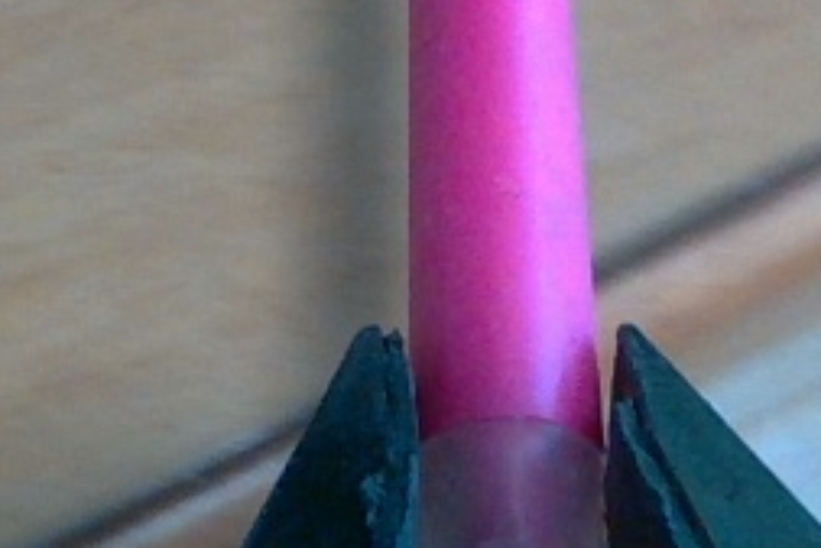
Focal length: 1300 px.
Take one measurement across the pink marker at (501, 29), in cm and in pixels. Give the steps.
Physical span ~ 1.6 cm
Opposite edges: (414, 36), (573, 24)
Apparent span = sqrt((573 - 414)**2 + (36 - 24)**2) = 159 px
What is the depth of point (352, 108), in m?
0.206
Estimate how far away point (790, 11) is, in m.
0.218
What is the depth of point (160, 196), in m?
0.195
